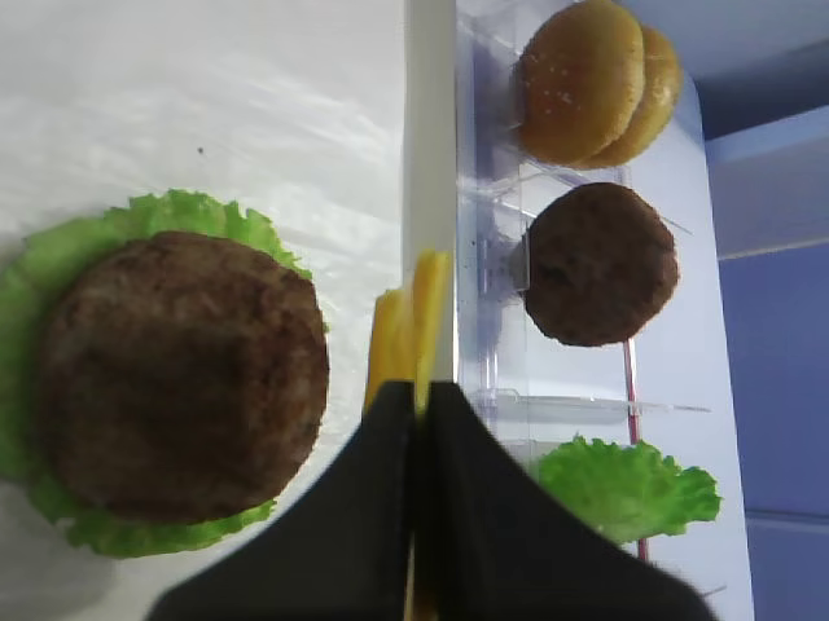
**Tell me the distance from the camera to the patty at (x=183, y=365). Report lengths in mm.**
185

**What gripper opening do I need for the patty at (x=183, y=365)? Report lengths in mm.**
88

